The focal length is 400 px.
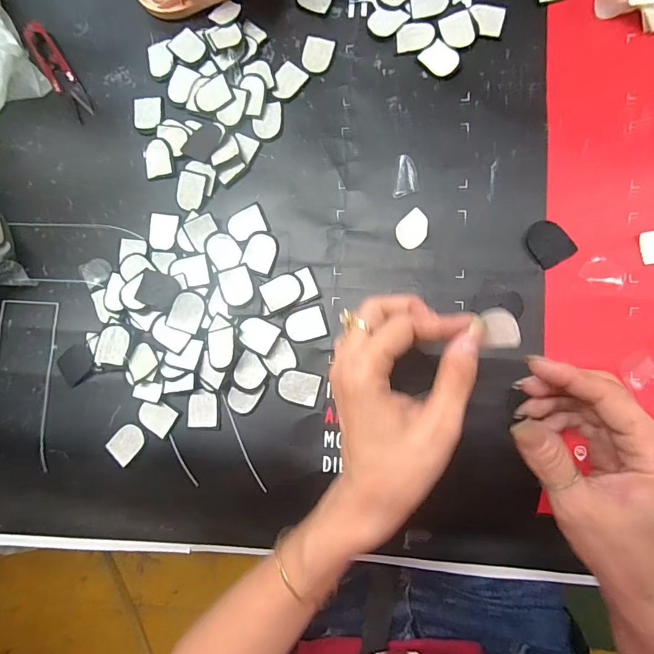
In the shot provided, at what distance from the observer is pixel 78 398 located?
0.335 m

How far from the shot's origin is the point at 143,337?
326 mm

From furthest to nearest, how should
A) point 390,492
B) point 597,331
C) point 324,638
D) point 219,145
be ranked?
1. point 324,638
2. point 219,145
3. point 597,331
4. point 390,492

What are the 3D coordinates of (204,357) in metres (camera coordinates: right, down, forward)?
(-0.097, 0.024, 0.317)

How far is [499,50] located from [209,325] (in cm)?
31.8

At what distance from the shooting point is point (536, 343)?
0.297 metres

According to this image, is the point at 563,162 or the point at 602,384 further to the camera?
the point at 563,162

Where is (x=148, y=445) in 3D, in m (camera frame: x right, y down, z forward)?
(-0.145, 0.096, 0.326)

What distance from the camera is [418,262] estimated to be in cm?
31.5

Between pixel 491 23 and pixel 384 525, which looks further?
pixel 491 23

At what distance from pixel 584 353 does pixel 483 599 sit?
0.247 meters

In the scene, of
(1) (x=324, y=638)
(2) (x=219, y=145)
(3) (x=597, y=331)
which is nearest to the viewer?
(3) (x=597, y=331)

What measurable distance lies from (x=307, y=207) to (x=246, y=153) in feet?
0.225

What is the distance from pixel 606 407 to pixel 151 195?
1.173ft

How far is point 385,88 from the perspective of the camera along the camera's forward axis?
1.073 ft

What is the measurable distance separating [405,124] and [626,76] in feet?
0.556

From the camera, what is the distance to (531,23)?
1.041ft

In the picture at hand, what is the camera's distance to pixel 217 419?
318 millimetres

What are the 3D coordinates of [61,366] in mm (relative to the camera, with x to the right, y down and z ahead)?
(-224, 33, 338)

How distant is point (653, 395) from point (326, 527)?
9.74 inches

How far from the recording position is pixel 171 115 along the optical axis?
34.4cm

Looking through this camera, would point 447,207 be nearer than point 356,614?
Yes

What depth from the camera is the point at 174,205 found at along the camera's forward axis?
13.24 inches
